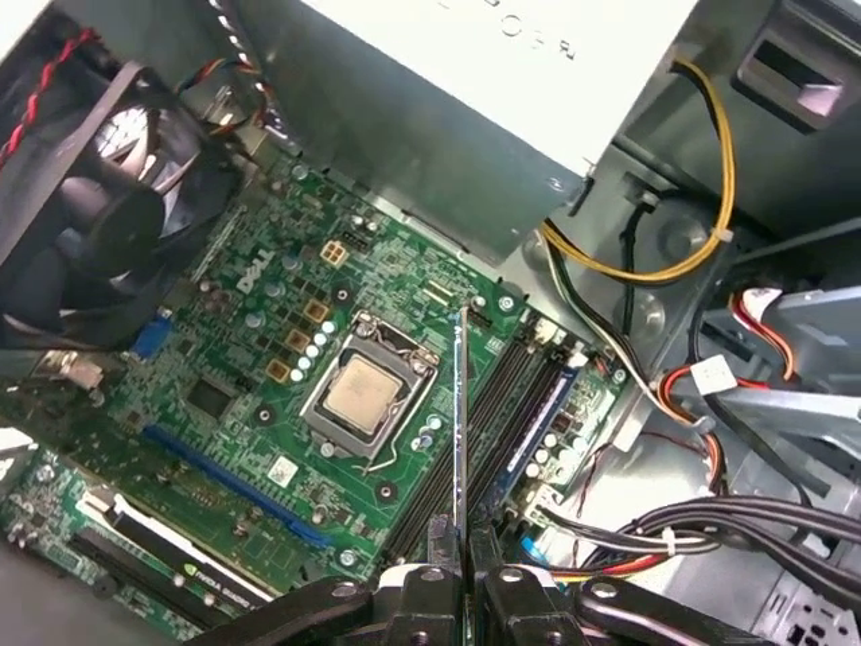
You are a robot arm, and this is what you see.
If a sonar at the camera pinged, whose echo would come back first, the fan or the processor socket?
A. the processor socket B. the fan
B
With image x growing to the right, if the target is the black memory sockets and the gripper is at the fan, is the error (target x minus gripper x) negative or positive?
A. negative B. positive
B
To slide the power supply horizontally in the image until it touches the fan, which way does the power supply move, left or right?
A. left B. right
A
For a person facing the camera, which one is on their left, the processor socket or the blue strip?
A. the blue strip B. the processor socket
A
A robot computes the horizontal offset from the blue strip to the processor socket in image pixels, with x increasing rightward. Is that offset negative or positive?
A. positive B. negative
B
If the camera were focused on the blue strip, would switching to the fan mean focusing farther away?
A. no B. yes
A
